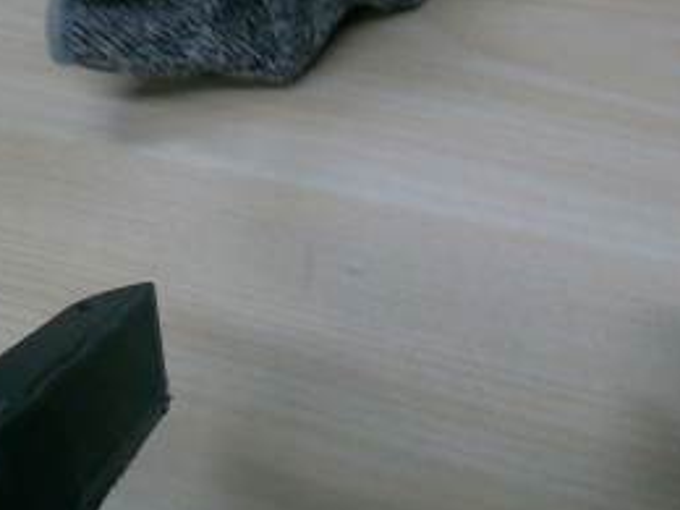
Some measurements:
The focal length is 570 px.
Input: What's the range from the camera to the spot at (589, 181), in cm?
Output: 12.5 centimeters.
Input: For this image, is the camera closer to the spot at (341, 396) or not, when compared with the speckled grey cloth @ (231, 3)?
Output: Yes.
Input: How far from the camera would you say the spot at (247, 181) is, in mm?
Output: About 138 millimeters.
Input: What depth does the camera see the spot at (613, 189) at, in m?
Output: I'd say 0.124 meters.
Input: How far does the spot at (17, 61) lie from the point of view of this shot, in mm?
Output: It's 170 millimeters away.
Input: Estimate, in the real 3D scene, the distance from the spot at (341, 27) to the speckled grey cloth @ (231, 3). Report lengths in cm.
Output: Somewhere around 3.1 centimeters.
